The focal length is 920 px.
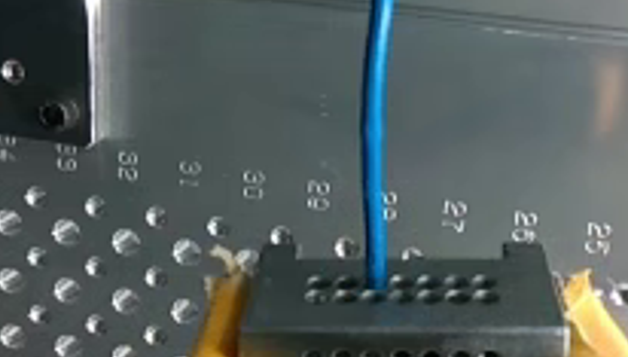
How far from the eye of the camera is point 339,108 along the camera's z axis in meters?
0.257

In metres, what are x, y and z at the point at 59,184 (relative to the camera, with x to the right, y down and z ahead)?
(-0.078, 0.002, 0.290)

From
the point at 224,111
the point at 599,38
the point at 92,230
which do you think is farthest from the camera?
the point at 92,230

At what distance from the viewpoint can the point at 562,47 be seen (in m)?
0.234

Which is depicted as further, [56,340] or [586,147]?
[56,340]

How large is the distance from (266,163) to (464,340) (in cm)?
16.1

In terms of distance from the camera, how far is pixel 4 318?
0.311 m

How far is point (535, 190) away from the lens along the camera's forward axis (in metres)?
0.247

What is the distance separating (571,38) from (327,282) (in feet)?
0.446

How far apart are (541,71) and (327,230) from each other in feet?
0.252

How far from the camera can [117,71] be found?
10.76 inches

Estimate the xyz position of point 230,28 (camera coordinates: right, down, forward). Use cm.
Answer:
(-2.3, -4.2, 25.9)

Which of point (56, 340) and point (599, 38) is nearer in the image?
point (599, 38)

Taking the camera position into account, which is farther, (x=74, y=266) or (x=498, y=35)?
(x=74, y=266)

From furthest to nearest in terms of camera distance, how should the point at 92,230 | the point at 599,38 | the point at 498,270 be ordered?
the point at 92,230, the point at 599,38, the point at 498,270

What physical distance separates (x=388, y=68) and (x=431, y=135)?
22 mm

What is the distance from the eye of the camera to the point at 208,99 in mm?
267

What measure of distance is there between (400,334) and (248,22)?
0.160 metres

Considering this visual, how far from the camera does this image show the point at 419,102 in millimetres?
249

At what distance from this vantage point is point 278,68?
0.848 feet

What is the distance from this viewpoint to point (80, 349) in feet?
1.004

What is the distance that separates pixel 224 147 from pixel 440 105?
0.215 ft

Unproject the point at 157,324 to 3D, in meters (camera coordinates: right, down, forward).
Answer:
(-0.049, 0.046, 0.294)
